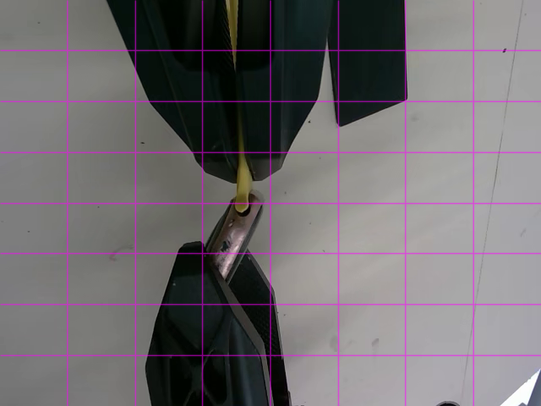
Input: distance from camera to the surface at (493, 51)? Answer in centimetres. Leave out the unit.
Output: 23.8
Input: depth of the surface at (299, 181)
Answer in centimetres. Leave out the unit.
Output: 19.5
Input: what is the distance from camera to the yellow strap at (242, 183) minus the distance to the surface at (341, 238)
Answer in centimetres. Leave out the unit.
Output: -14.2
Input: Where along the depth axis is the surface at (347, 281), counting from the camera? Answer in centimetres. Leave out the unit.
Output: 24.9
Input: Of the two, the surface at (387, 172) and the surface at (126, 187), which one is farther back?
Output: surface at (387, 172)
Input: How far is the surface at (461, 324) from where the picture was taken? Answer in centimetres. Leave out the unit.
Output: 38.3
